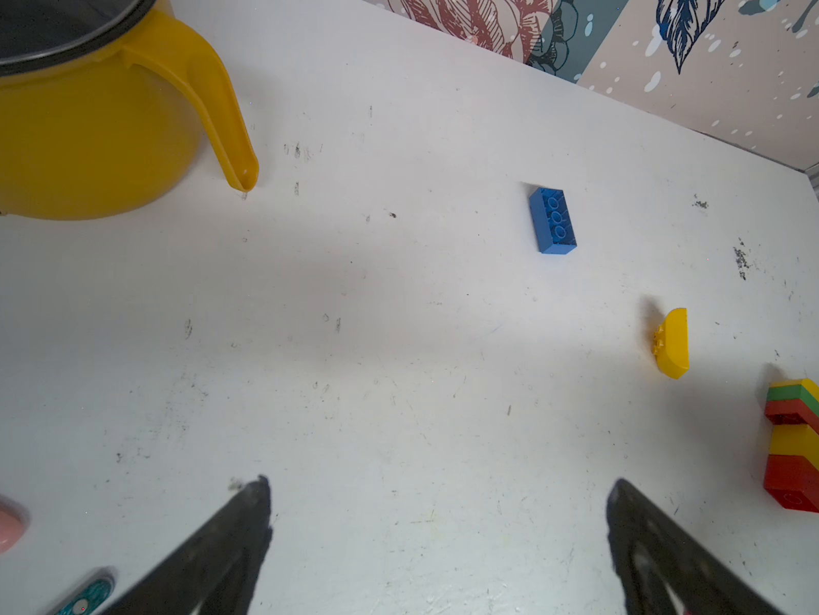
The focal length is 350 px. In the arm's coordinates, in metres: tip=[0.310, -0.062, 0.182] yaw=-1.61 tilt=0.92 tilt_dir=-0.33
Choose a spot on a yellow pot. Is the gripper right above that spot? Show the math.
Yellow pot: at (69, 127)
Where the gripper would land: (352, 471)
Gap right in the picture ~ -0.163 m
Gap up in the picture ~ 0.150 m
Picture right, in the arm's axes = (cos(yaw), sin(yaw)) = (cos(-1.61), sin(-1.61)) = (-0.039, -0.999)
Picture up, in the arm's axes = (-sin(yaw), cos(yaw)) = (0.999, -0.039)
Move = gap right * picture right + gap up * picture up = -0.163 * (-0.039, -0.999) + 0.150 * (0.999, -0.039) = (0.156, 0.157) m
Target = tip + move = (0.310, -0.062) + (0.156, 0.157) = (0.466, 0.095) m
Distance to move = sqrt(0.156**2 + 0.157**2) = 0.221 m
Lined up (within 0.02 m)? 0.221 >= 0.02, so no
